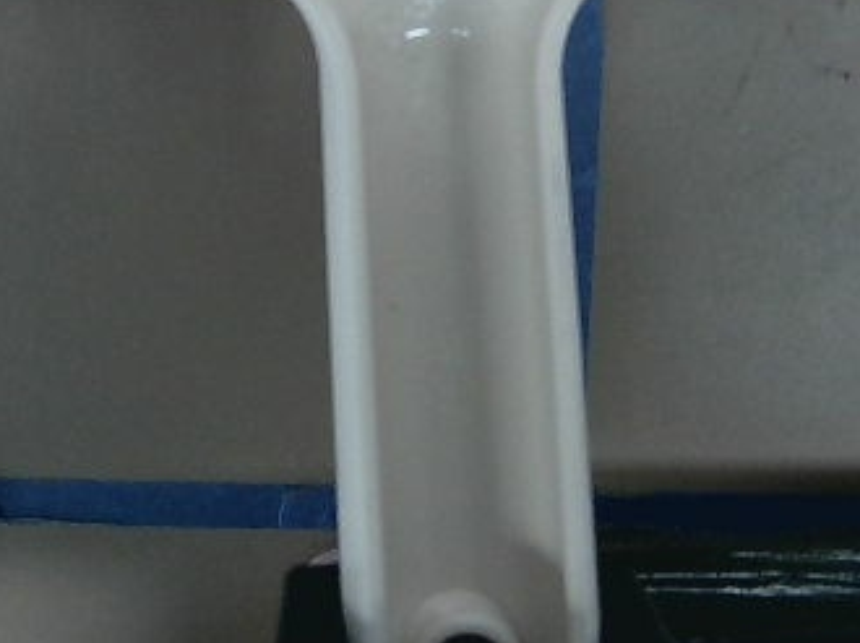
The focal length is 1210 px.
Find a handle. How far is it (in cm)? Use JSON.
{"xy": [452, 272], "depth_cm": 14.7}
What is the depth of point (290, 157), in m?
0.247
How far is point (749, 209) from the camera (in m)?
0.252
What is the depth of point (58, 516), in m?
0.252
